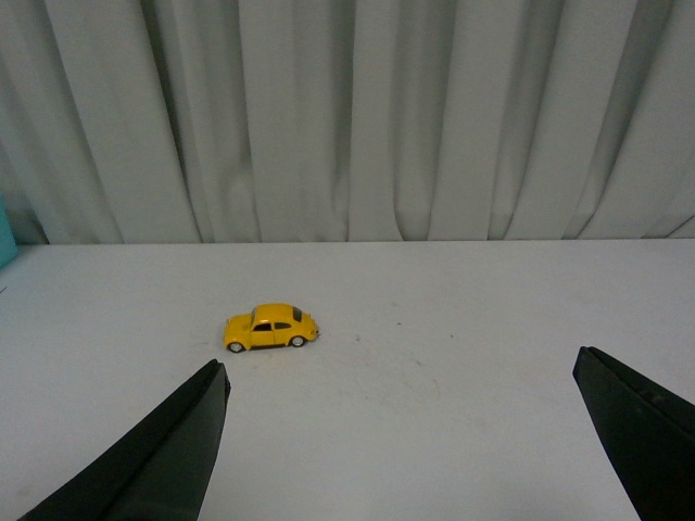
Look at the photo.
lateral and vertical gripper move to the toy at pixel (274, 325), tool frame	left 8.5 centimeters and down 20.6 centimeters
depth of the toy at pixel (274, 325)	44.4 centimeters
